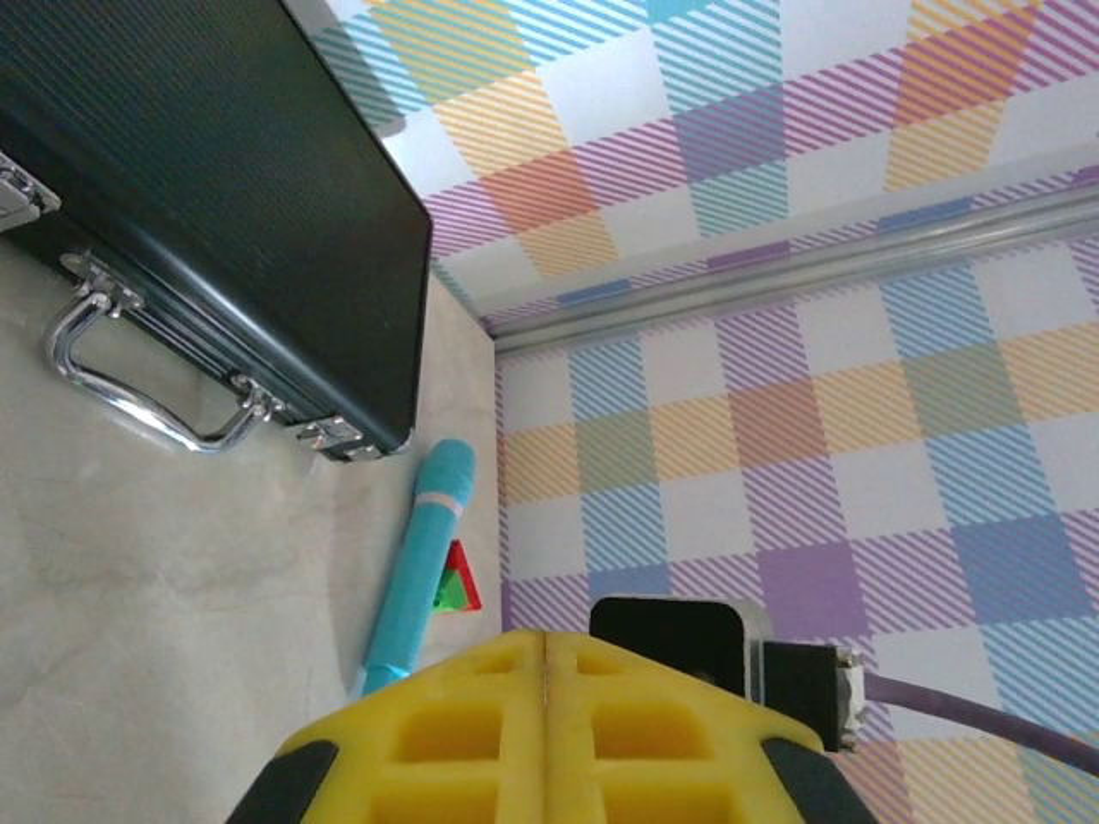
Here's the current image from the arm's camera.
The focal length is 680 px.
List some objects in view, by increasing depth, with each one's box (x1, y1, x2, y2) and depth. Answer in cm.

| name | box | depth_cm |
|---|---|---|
| black briefcase | [0, 0, 431, 460] | 28.7 |
| red and green toy | [433, 539, 483, 613] | 52.3 |
| blue cylindrical tube | [361, 439, 476, 695] | 53.5 |

